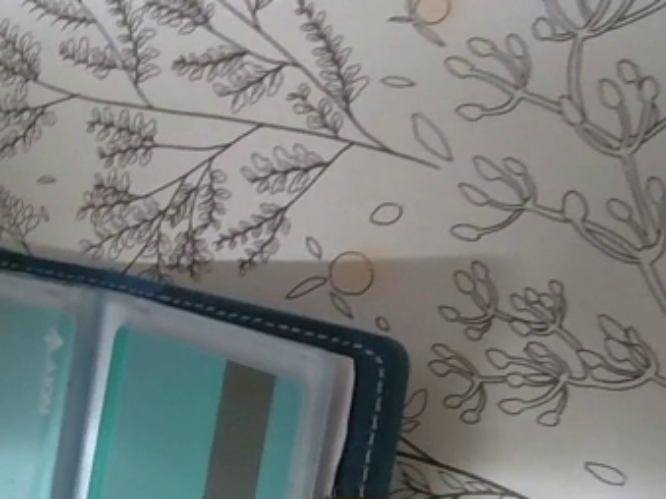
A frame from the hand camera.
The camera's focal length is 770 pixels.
1. Quick one: depth of pixel (128, 248) in cm?
17.0
2. If I'm looking through this camera, how far away is pixel (651, 439) in cm?
14.0
3. How do pixel (627, 44) and pixel (103, 101) compare, which is closer to the camera?
pixel (627, 44)
4. How far is pixel (627, 44) located from pixel (625, 93) in cm?
0.9
5. Between pixel (213, 0) and pixel (480, 12), how far is it in cm?
5.7
6. What's the range from the camera to pixel (480, 12) in cm?
15.0
